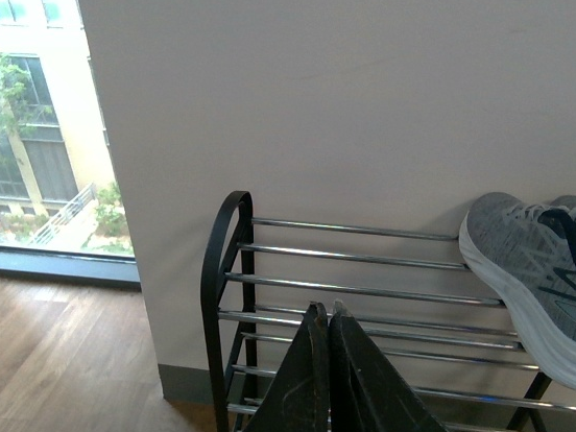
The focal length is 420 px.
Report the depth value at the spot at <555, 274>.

317mm

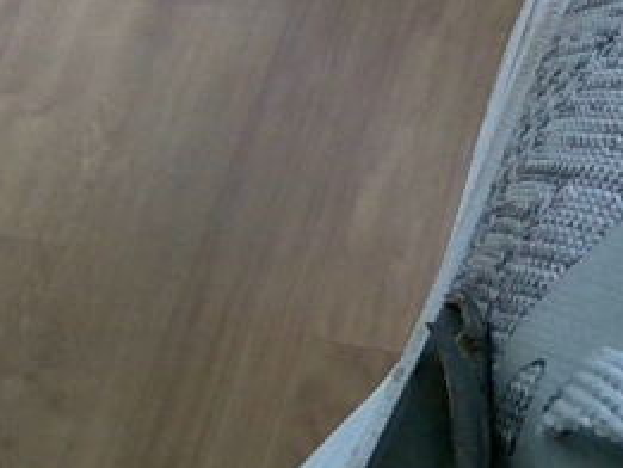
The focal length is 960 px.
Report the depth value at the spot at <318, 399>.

586mm

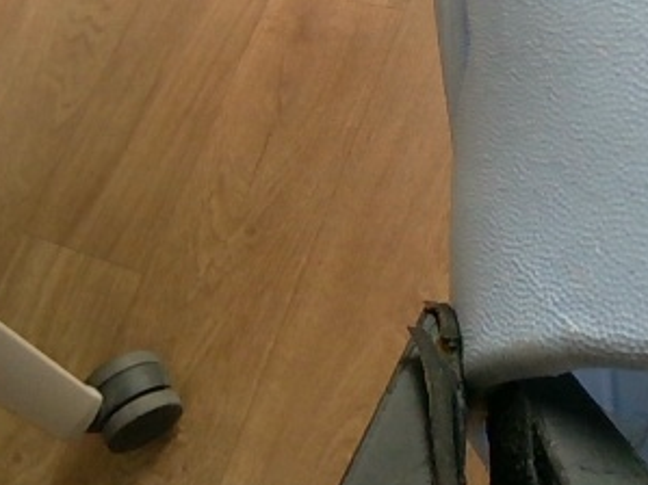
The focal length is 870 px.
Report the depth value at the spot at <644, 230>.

71mm

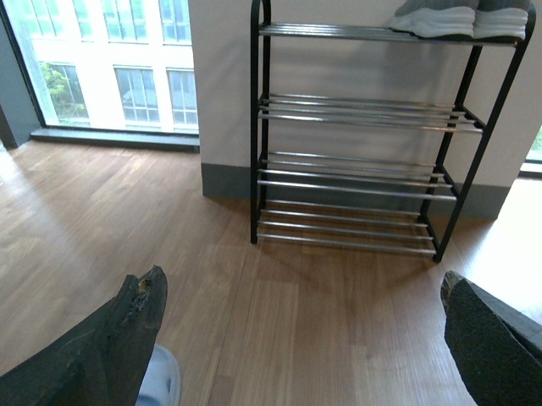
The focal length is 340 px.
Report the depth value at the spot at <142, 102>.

1516mm

